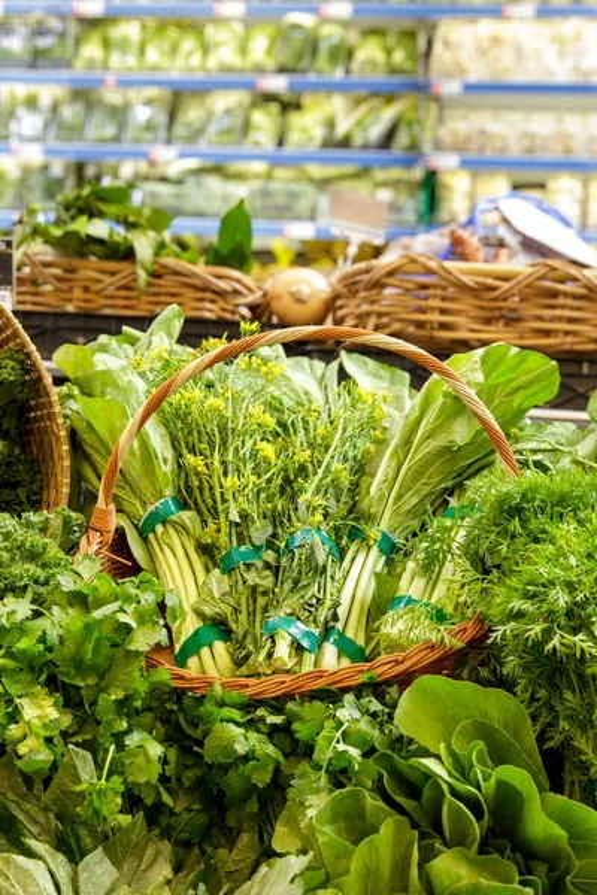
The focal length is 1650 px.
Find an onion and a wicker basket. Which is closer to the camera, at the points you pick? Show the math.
Onion: pixel (299, 297), depth ~ 232.6 cm
Wicker basket: pixel (317, 676), depth ~ 154.9 cm
Depths: 154.9 < 232.6
Closer to the camera: wicker basket
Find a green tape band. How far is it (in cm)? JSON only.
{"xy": [429, 606], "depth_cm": 159.8}
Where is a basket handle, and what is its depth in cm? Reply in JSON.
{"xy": [254, 342], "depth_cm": 166.1}
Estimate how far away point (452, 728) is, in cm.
143.3
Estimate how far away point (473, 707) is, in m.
1.44
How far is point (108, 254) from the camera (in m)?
2.43
